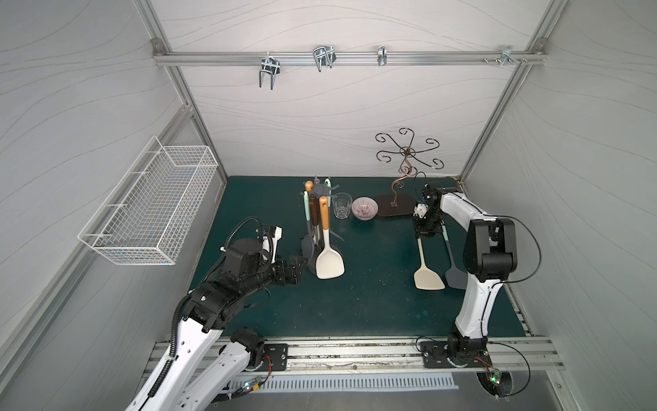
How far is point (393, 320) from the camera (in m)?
0.823
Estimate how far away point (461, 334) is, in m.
0.655
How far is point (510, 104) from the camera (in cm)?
94.9
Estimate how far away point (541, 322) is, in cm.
81.9
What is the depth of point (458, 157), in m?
1.164
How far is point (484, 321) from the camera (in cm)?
62.7
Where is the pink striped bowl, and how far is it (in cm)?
(364, 208), 110.1 cm
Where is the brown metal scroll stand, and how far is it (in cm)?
(394, 204), 111.1 cm
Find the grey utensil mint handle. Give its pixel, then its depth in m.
(307, 240), 0.885 m
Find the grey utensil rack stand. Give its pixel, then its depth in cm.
(320, 190), 64.8 cm
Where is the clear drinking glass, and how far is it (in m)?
(341, 201), 1.085 m
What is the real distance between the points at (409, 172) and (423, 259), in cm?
32.7
